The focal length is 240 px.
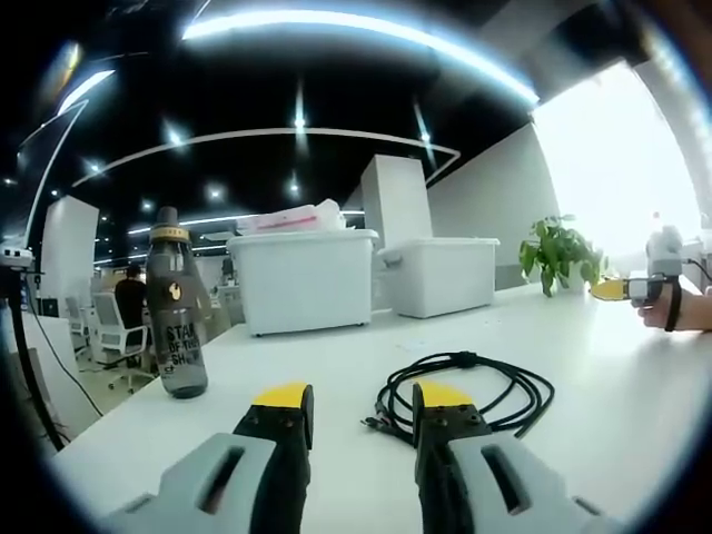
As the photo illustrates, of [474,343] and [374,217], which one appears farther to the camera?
[374,217]

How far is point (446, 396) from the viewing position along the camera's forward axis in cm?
8.8

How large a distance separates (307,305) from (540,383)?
21.74 inches

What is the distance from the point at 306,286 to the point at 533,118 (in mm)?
3119

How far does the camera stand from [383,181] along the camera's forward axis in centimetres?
289.4

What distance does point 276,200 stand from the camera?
4.42 m

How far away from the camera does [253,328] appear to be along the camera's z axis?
57.5 cm

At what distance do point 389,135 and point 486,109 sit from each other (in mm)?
1324

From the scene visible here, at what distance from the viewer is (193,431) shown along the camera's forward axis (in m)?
0.14

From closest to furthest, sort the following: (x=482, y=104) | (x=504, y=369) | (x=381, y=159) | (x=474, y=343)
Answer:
1. (x=504, y=369)
2. (x=474, y=343)
3. (x=482, y=104)
4. (x=381, y=159)

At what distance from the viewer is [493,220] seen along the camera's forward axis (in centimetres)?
281.5

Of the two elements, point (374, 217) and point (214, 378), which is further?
point (374, 217)

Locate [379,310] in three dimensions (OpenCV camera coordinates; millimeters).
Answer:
(66, 166, 966)

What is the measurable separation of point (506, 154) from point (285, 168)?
11.010ft

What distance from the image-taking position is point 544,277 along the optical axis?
2.415 ft

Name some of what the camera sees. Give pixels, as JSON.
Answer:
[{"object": "desk", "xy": [623, 377]}]

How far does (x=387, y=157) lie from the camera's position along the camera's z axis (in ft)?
9.68

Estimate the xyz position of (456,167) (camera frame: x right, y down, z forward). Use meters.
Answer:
(1.557, -1.744, 3.462)
